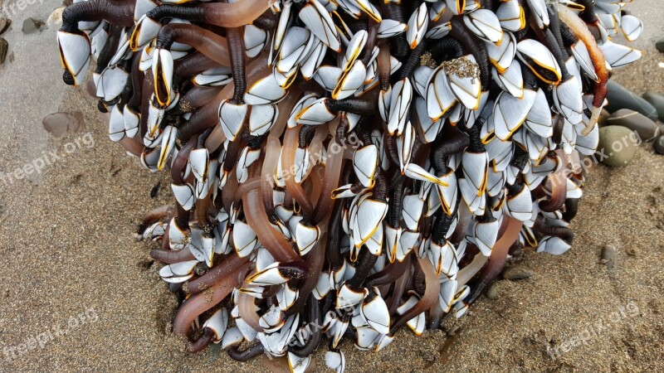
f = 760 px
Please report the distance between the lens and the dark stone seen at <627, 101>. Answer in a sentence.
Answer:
Its depth is about 89.2 centimeters.
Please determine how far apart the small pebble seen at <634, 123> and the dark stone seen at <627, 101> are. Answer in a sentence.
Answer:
I get 4.3 centimeters.
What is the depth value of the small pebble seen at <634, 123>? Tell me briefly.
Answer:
Somewhere near 86.0 centimeters.
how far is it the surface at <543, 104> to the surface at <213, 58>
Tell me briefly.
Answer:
Looks like 26.2 centimeters.
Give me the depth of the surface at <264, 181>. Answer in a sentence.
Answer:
I'd estimate 63.4 centimeters.
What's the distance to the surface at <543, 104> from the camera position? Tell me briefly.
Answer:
Estimated at 60.0 centimeters.
